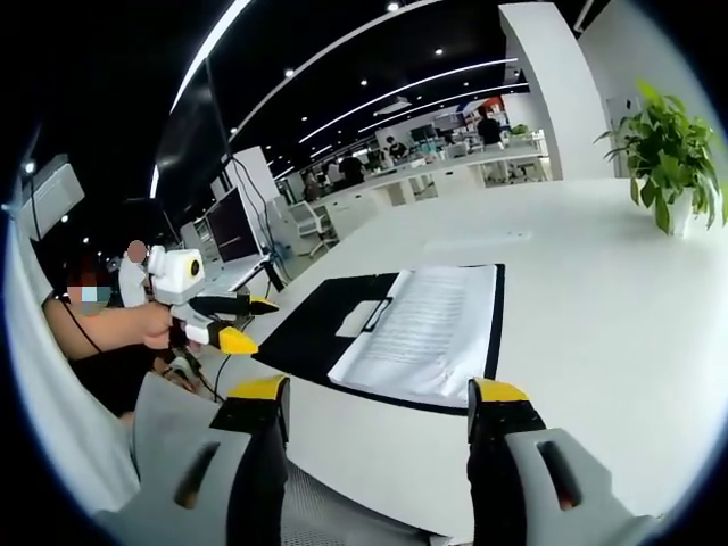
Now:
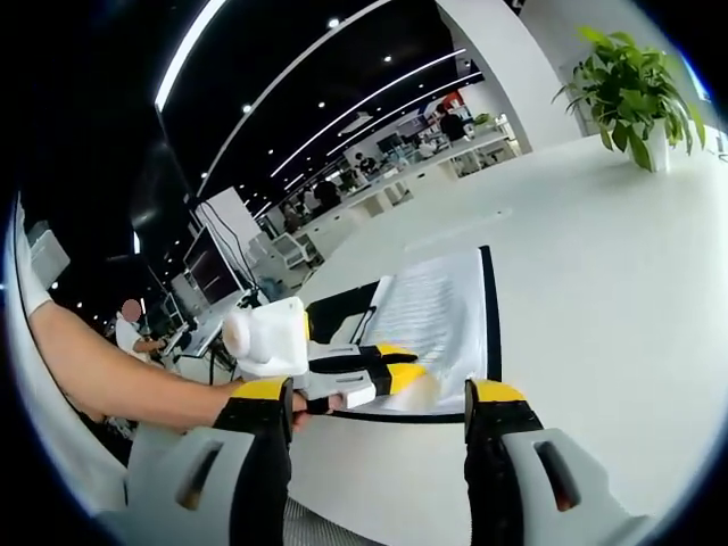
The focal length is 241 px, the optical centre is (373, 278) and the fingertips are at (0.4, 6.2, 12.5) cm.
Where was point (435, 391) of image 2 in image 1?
[440, 383]
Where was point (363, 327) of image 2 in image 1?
[378, 314]
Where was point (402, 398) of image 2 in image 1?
[410, 384]
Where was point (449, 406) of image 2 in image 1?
[452, 399]
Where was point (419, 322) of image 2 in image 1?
[430, 318]
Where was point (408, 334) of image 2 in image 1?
[420, 327]
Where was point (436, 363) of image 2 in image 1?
[441, 358]
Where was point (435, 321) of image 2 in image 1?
[445, 321]
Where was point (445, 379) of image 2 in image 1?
[449, 374]
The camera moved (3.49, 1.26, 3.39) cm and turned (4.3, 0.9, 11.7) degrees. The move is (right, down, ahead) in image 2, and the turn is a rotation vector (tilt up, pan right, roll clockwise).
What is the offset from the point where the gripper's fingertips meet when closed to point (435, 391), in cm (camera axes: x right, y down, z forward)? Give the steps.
In image 1: (440, 383)
Lens distortion: too large to triangulate
Depth by eye ≈ 21.2 cm
Right of the camera ≈ 6.1 cm
Down from the camera ≈ 11.2 cm
Offset = (right, down, depth) − fingertips = (6.1, 11.2, 21.2) − (0.4, 6.2, 12.5) = (5.7, 5.0, 8.7) cm
Would the fingertips close on that exact spot? no
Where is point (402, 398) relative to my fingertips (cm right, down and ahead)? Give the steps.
In image 1: (410, 384)
Lens distortion: too large to triangulate
Depth by eye ≈ 22.7 cm
Right of the camera ≈ 2.9 cm
Down from the camera ≈ 12.6 cm
Offset = (right, down, depth) − fingertips = (2.9, 12.6, 22.7) − (0.4, 6.2, 12.5) = (2.5, 6.4, 10.2) cm
Would the fingertips close on that exact spot? no
